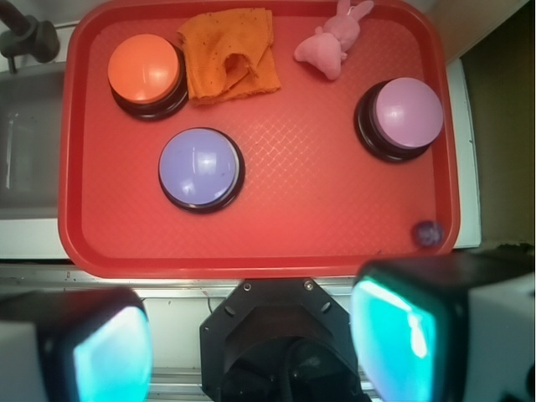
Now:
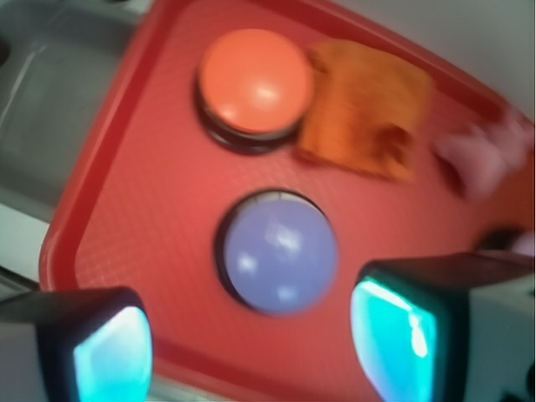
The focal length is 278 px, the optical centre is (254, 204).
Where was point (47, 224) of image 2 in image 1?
[56, 219]
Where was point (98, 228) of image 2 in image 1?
[89, 204]
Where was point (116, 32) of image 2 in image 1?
[54, 81]
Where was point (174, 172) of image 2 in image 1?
[121, 149]
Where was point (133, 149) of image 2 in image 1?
[91, 147]
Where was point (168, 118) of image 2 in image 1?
[105, 118]
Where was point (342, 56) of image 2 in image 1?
[195, 27]
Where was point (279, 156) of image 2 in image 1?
[184, 110]
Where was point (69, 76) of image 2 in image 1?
[37, 121]
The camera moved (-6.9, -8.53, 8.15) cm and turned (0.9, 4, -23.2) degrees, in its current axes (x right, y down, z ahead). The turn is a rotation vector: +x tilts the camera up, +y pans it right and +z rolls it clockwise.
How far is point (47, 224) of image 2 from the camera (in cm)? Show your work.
Match in image 1: (56, 219)
Lens distortion: too large to triangulate
Depth by eye ≈ 18.8 cm
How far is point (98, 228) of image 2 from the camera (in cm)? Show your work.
Match in image 1: (89, 204)
Lens distortion: small
Corrected for the turn = (89, 204) rotated by (-0.9, -4, 23.2) degrees = (76, 137)
Parallax in y = 137 − 228 = -91 px
Pixels from centre = 137 − 204 = -67 px
Depth = (focal length × move down − pixels from centre × move ahead) / parallax = (278 × (-8.53) − (-67) × 8.15) / (-91) = (-2371.34 − (-546.05)) / (-91) = -1825.29 / (-91) = 20.1 cm
